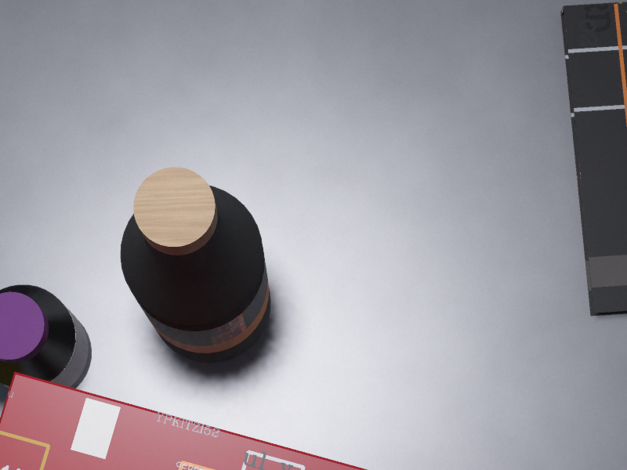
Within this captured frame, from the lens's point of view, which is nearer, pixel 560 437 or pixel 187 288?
pixel 187 288

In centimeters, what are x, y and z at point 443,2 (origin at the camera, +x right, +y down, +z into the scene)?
(6.7, -12.0, 89.0)

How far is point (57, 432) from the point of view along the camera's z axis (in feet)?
1.850

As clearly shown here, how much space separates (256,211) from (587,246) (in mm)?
166

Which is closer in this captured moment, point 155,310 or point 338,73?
point 155,310

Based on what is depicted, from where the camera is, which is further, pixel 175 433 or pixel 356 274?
pixel 356 274

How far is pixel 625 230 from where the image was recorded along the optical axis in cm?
85.5

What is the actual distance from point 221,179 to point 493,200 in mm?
138

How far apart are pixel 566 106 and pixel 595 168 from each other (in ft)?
0.127

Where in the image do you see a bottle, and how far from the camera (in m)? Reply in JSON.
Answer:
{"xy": [196, 266], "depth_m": 0.673}

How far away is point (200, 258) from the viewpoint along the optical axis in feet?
2.177

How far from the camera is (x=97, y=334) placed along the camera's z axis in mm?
856

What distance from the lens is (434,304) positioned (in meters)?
0.859

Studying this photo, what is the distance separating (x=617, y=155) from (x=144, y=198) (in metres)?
0.315

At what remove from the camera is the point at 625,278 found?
33.49 inches

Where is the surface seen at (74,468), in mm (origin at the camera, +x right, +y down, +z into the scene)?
(-78, 76, 562)

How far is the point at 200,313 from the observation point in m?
0.712

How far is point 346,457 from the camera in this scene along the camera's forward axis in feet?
2.772
